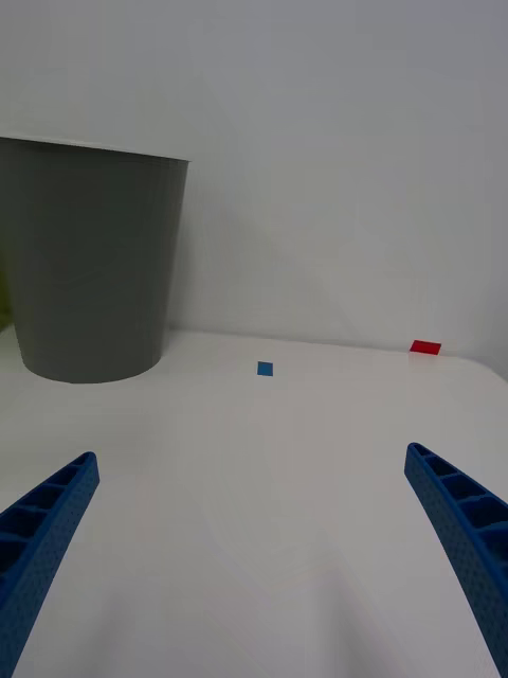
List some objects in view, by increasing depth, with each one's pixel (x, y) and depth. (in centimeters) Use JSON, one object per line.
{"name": "gray trash bin", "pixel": [88, 242], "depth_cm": 36.9}
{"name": "blue square", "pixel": [265, 369], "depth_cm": 51.7}
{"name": "red rectangle", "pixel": [421, 346], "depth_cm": 62.8}

